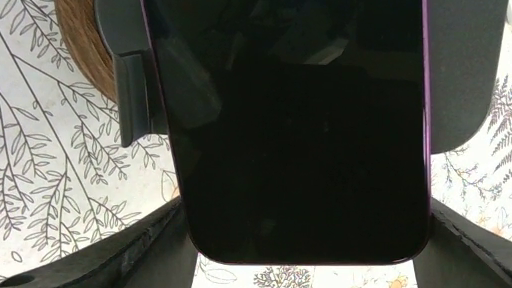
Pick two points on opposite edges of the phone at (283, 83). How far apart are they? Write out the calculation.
Actual size ≈ 6.4 cm
Opposite edges: (160, 85), (427, 81)
Apparent size = sqrt((427 - 160)^2 + (85 - 81)^2) = 267 px
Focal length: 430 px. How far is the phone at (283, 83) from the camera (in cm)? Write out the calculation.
Distance from the camera = focal length * actual size / apparent size = 430 * 6.4 / 267 = 10.3 cm
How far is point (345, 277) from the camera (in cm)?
29.3
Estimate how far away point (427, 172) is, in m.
0.112
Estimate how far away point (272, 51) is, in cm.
10.1
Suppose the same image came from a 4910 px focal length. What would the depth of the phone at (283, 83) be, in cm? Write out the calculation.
Distance from the camera = focal length * actual size / apparent size = 4910 * 6.4 / 267 = 117.7 cm
